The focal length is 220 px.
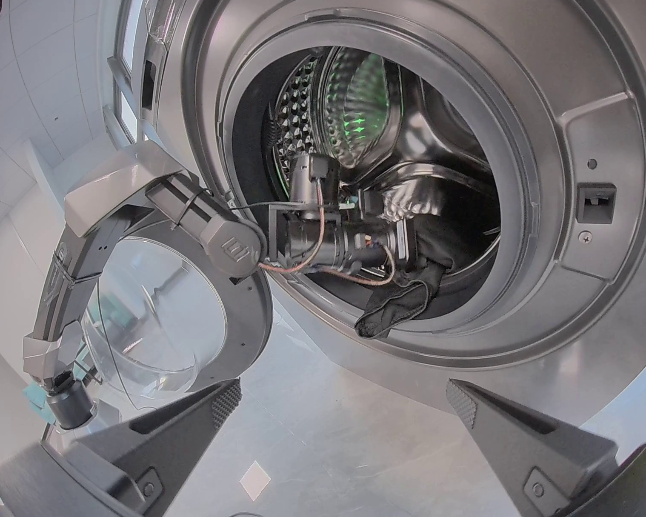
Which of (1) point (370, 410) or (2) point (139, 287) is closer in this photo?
(2) point (139, 287)

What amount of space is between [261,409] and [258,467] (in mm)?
188

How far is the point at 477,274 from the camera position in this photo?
0.20 metres

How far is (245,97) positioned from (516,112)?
197mm

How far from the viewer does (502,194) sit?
3.75 inches

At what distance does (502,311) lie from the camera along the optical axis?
0.14 meters

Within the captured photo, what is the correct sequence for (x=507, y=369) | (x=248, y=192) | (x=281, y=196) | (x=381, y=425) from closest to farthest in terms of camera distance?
1. (x=507, y=369)
2. (x=248, y=192)
3. (x=281, y=196)
4. (x=381, y=425)

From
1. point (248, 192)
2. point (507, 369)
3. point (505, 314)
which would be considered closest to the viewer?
point (505, 314)

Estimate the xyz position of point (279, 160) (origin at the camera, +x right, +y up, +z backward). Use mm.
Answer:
(-66, 149, -321)

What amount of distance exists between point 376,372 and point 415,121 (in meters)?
0.51

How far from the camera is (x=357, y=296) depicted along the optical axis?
33.3cm

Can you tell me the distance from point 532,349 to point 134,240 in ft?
1.70

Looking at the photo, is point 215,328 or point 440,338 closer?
point 440,338

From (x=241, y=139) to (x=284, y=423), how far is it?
69.0 centimetres

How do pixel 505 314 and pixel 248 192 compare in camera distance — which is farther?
pixel 248 192

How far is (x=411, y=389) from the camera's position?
386 millimetres

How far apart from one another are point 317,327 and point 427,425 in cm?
33.2

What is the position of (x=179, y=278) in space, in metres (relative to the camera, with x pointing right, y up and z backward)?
(-0.232, -0.031, -0.324)

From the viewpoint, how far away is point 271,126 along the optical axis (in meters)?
0.24

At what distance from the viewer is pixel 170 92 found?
8.02 inches

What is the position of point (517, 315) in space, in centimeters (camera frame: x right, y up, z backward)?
(15.5, -4.5, -13.6)

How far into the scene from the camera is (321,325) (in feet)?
1.40

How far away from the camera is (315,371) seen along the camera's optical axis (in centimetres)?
64.9
